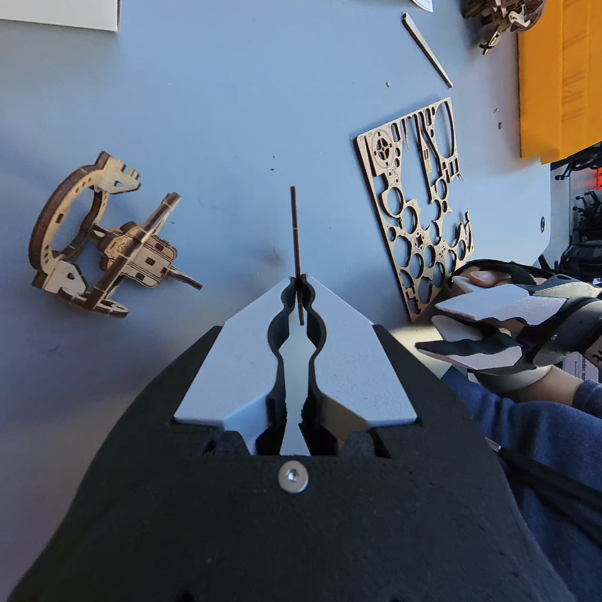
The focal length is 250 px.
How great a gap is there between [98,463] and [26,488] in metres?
0.089

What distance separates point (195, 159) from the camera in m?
0.132

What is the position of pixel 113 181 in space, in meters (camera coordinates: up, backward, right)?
(0.043, -0.091, -0.068)

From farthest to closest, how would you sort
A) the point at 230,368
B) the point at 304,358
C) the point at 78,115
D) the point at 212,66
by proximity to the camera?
the point at 304,358 > the point at 212,66 > the point at 78,115 > the point at 230,368

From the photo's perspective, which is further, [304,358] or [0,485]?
[304,358]

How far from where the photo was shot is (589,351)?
0.729 feet

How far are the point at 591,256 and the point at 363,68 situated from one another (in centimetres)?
367.5

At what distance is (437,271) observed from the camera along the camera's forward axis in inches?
11.55

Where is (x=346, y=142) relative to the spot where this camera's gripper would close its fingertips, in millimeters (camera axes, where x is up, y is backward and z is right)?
(108, -42, 36)

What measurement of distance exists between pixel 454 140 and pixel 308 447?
1.139 feet

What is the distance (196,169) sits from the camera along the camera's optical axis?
0.434 feet

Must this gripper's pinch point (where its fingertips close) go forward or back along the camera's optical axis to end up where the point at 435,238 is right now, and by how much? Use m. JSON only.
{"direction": "forward", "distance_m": 0.133}

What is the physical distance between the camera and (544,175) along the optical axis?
545mm

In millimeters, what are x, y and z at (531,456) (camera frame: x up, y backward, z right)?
(-166, -270, 246)

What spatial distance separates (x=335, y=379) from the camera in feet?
0.246

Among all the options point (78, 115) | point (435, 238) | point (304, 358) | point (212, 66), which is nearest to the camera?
point (78, 115)

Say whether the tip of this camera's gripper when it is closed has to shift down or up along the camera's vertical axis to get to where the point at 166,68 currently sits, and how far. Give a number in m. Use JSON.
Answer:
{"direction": "up", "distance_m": 0.097}

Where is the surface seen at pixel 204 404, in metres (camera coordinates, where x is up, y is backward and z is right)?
(-0.028, -0.068, -0.026)

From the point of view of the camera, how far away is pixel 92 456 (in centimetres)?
11.4

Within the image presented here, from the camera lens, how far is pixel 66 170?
0.103 m

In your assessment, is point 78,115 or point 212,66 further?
point 212,66

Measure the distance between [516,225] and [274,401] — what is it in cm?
57.4

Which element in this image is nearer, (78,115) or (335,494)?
(335,494)

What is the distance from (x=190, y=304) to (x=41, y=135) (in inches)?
3.40

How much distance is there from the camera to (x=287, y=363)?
17.5 centimetres

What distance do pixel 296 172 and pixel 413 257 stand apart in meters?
0.156

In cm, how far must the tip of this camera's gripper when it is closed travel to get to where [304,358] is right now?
6.5
